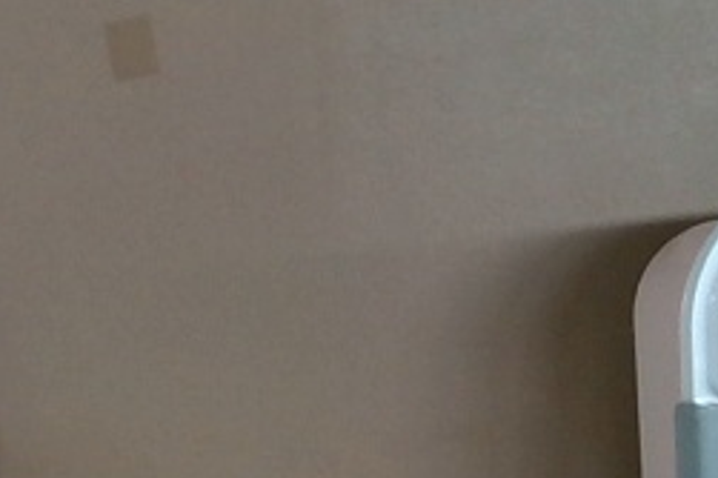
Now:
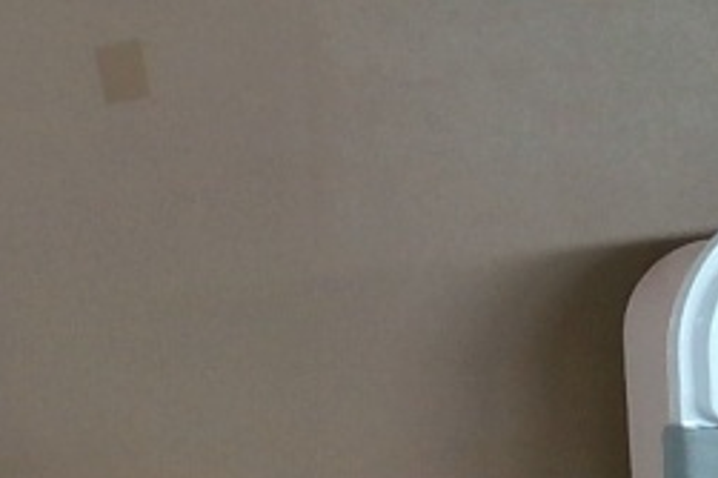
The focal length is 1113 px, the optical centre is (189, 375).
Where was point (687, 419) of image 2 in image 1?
[700, 396]
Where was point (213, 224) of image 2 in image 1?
[221, 202]
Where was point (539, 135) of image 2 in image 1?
[550, 114]
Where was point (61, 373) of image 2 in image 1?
[68, 351]
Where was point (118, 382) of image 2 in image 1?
[126, 360]
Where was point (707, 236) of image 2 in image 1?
out of view
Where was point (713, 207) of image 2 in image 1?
out of view
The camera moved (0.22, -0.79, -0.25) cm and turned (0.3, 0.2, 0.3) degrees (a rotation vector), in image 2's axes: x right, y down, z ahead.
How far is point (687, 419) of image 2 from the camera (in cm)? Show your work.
Match in image 1: (700, 396)
Lens distortion: small
Corrected for the turn = (700, 396) rotated by (-0.3, -0.2, -0.3) degrees = (695, 399)
Parallax in y = 399 - 419 = -20 px
Pixels from centre = 399 - 375 = 24 px
Depth = (focal length * move down - pixels from centre * move ahead) / parallax = (1113 * (-0.79) - 24 * (-0.25)) / (-20) = (-879.27 - (-6)) / (-20) = -873.27 / (-20) = 43.7 cm
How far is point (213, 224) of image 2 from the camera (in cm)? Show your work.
Match in image 1: (221, 202)
Lens distortion: small
Corrected for the turn = (221, 202) rotated by (-0.3, -0.2, -0.3) degrees = (216, 208)
Parallax in y = 208 - 224 = -16 px
Pixels from centre = 208 - 375 = -167 px
Depth = (focal length * move down - pixels from centre * move ahead) / parallax = (1113 * (-0.79) - (-167) * (-0.25)) / (-16) = (-879.27 - 41.75) / (-16) = -921.02 / (-16) = 57.6 cm
